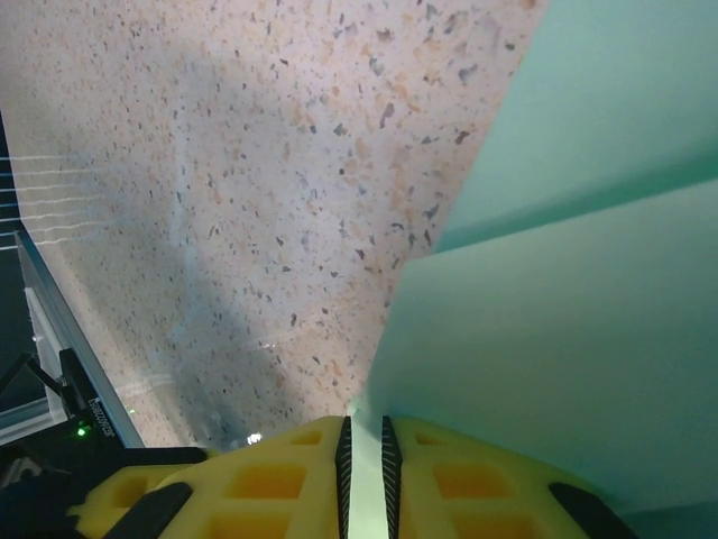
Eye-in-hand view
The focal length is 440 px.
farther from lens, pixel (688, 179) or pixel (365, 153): Pixel (365, 153).
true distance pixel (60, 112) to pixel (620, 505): 31.9 cm.
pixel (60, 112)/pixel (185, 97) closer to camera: Pixel (185, 97).
